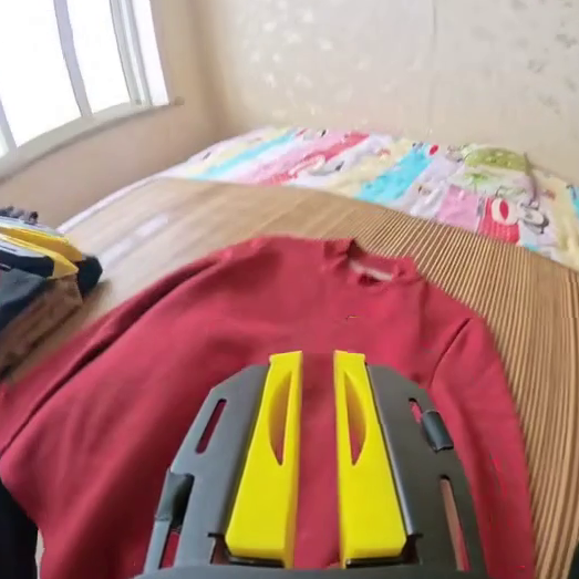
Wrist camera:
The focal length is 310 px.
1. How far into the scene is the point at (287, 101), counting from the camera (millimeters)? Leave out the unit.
1657
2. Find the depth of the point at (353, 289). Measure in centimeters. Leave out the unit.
50.6
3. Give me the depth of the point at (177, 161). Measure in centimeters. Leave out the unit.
185.0
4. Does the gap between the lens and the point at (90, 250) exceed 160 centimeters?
No
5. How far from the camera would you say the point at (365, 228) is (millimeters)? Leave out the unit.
707
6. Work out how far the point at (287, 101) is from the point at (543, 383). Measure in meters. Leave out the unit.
1.830
